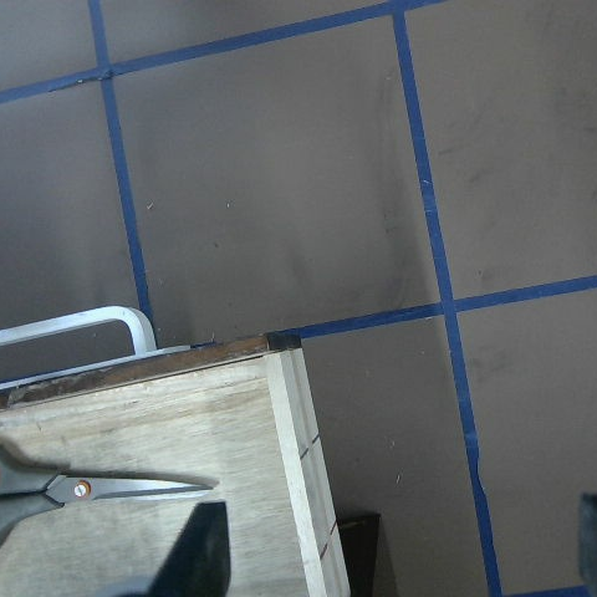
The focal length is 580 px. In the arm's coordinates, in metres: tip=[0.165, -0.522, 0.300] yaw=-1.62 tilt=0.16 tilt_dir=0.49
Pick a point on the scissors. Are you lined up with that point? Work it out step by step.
Scissors: at (13, 490)
Going straight down, the gripper lands at: (407, 384)
Offset right in the picture ≈ -0.244 m
Offset up in the picture ≈ -0.050 m
Picture right, in the arm's axes = (cos(yaw), sin(yaw)) = (cos(-1.62), sin(-1.62)) = (-0.049, -0.999)
Picture up, in the arm's axes = (-sin(yaw), cos(yaw)) = (0.999, -0.049)
Move = offset right · picture right + offset up · picture up = -0.244 · (-0.049, -0.999) + (-0.050) · (0.999, -0.049) = (-0.038, 0.246) m
Goal = tip + move = (0.165, -0.522) + (-0.038, 0.246) = (0.127, -0.276) m
Distance to move = √((-0.038)² + 0.246²) = 0.249 m
Lined up (within 0.02 m)? 0.249 ≥ 0.02, so no
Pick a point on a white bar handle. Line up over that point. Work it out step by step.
White bar handle: at (137, 322)
Going straight down, the gripper lands at: (407, 384)
Offset right in the picture ≈ -0.148 m
Offset up in the picture ≈ 0.053 m
Picture right, in the arm's axes = (cos(yaw), sin(yaw)) = (cos(-1.62), sin(-1.62)) = (-0.049, -0.999)
Picture up, in the arm's axes = (-sin(yaw), cos(yaw)) = (0.999, -0.049)
Move = offset right · picture right + offset up · picture up = -0.148 · (-0.049, -0.999) + 0.053 · (0.999, -0.049) = (0.060, 0.145) m
Goal = tip + move = (0.165, -0.522) + (0.060, 0.145) = (0.225, -0.377) m
Distance to move = √(0.060² + 0.145²) = 0.157 m
Already lined up (within 0.02 m)? 0.157 ≥ 0.02, so no
